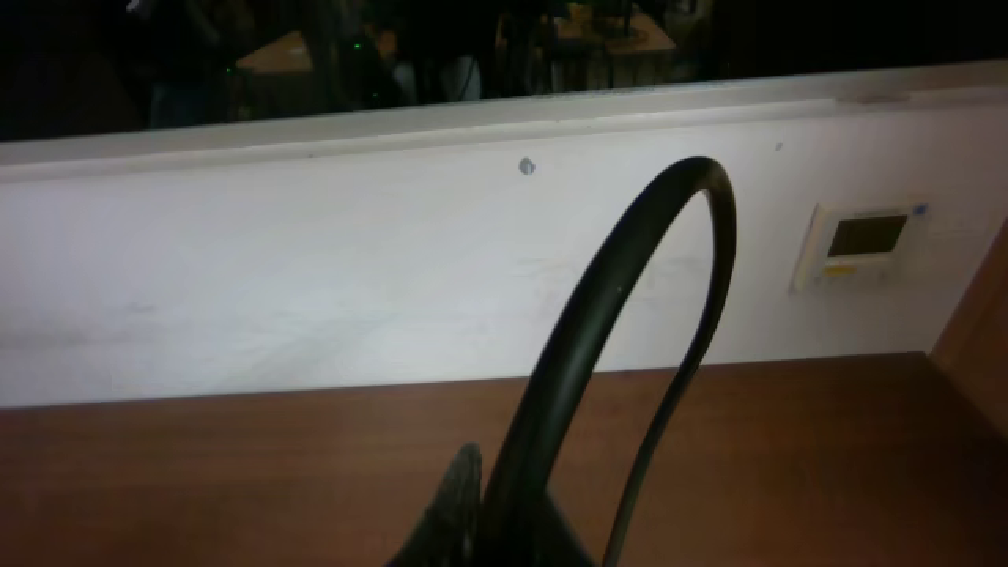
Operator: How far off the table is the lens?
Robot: 57.0 cm
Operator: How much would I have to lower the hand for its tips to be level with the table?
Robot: 48.6 cm
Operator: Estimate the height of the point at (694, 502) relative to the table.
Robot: 0.0 cm
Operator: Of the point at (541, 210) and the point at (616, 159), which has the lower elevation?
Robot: the point at (541, 210)
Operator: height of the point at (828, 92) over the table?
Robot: 38.7 cm
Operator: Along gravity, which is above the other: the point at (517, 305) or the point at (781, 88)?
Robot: the point at (781, 88)
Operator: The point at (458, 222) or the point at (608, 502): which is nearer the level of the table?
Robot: the point at (608, 502)
